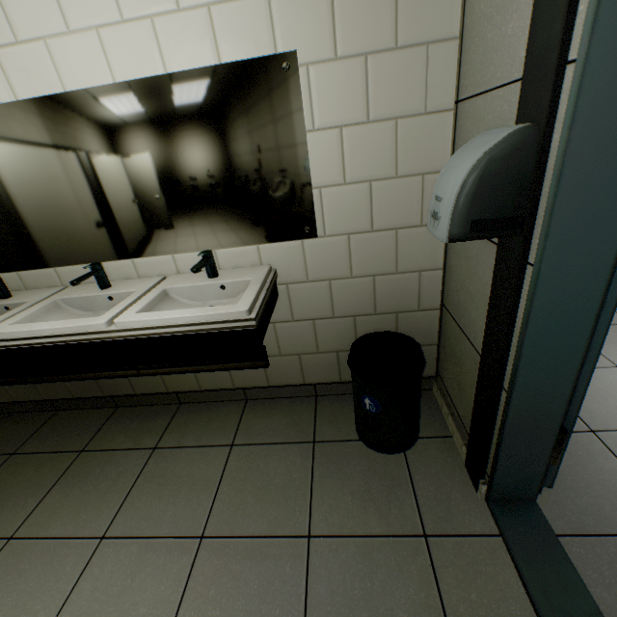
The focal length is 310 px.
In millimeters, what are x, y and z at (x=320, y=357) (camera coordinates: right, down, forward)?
(79, 319, 2023)

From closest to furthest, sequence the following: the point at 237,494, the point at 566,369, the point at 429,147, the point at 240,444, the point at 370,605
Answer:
1. the point at 566,369
2. the point at 370,605
3. the point at 429,147
4. the point at 237,494
5. the point at 240,444

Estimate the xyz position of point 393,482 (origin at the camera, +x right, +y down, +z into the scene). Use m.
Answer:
(0.43, 0.87, 1.54)

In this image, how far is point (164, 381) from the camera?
7.22 feet

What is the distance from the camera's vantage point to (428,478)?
154cm

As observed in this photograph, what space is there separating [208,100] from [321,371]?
1.62m

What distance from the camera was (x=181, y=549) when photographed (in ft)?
4.56

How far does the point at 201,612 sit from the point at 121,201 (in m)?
1.89

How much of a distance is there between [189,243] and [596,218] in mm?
1696

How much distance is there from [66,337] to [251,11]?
1578 millimetres

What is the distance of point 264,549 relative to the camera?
1352 mm

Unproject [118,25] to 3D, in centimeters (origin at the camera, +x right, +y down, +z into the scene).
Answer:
(-81, -120, 131)

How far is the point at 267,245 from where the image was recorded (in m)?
1.70

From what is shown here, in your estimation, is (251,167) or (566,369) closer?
(566,369)

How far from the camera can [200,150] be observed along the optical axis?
1.51m

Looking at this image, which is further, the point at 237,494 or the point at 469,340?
the point at 237,494

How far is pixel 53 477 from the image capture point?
183cm

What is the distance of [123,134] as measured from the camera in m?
1.49

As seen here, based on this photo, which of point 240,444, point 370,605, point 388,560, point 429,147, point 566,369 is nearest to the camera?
point 566,369

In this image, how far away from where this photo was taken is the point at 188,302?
1648mm

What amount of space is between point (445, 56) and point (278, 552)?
87.5 inches

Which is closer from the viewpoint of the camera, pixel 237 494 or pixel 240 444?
pixel 237 494

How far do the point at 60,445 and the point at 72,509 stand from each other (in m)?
0.60
